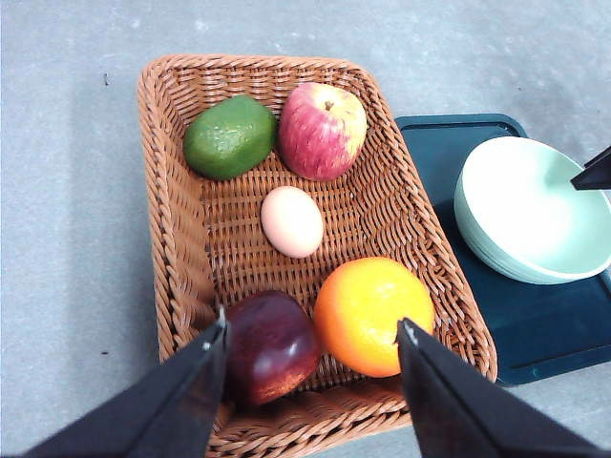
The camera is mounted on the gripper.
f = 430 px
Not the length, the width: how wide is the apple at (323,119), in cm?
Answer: 7 cm, roughly.
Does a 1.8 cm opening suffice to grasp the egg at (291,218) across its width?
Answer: no
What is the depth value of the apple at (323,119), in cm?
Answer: Roughly 32 cm.
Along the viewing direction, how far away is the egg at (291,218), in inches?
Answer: About 12 in.
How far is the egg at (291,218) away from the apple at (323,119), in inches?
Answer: My estimate is 3 in.
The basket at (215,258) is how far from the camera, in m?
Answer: It's 0.32 m away.
